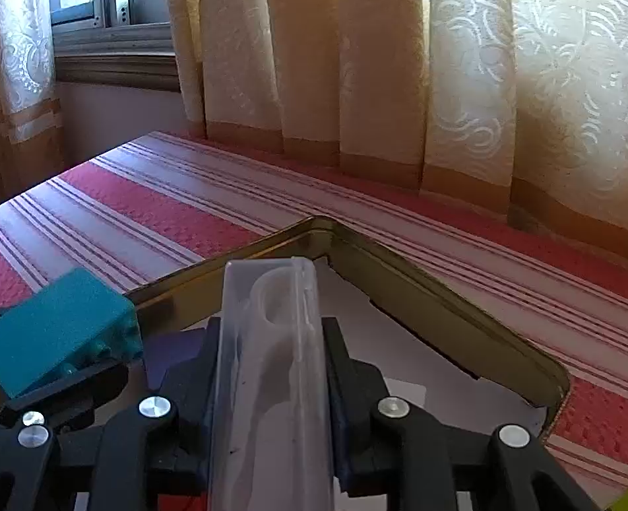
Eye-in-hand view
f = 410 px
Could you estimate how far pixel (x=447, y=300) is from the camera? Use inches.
Approx. 8.7 in

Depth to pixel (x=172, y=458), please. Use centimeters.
Approx. 6.9 cm

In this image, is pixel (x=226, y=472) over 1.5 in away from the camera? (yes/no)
Yes

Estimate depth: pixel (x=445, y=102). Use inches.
Approx. 13.0 in

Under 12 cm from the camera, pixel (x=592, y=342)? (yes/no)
No

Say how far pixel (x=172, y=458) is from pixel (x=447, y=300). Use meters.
Approx. 0.185 m

